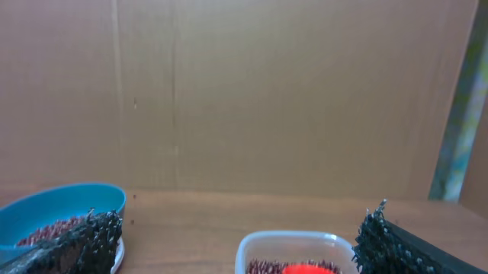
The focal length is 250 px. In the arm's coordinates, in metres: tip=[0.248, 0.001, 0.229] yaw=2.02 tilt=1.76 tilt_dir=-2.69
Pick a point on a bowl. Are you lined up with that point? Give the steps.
Bowl: at (52, 207)
Where the gripper would land if lowered vertically: below the image
Gap right in the image: about -0.310 m
Gap up in the image: about 0.282 m
Image right, in the arm's axes = (cos(yaw), sin(yaw)) = (cos(2.02), sin(2.02)) = (-0.434, 0.901)
Image up, in the arm's axes = (-sin(yaw), cos(yaw)) = (-0.901, -0.434)
Move = gap right * image right + gap up * image up = -0.310 * (-0.434, 0.901) + 0.282 * (-0.901, -0.434) = (-0.120, -0.402) m
Goal = tip + move = (0.248, 0.001) + (-0.120, -0.402) = (0.128, -0.401) m
Distance to move = sqrt((-0.120)^2 + (-0.402)^2) = 0.420 m
Lined up (within 0.02 m)? 0.420 >= 0.02, so no
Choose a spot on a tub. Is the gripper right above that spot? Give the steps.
Tub: at (293, 247)
Where the gripper would land if lowered vertically: below the image
Gap right in the image: about 0.080 m
Gap up in the image: about 0.229 m
Image right, in the arm's axes = (cos(yaw), sin(yaw)) = (cos(2.02), sin(2.02)) = (-0.434, 0.901)
Image up, in the arm's axes = (-sin(yaw), cos(yaw)) = (-0.901, -0.434)
Move = gap right * image right + gap up * image up = 0.080 * (-0.434, 0.901) + 0.229 * (-0.901, -0.434) = (-0.241, -0.027) m
Goal = tip + move = (0.248, 0.001) + (-0.241, -0.027) = (0.007, -0.026) m
Distance to move = sqrt((-0.241)^2 + (-0.027)^2) = 0.243 m
Lined up (within 0.02 m)? 0.243 >= 0.02, so no
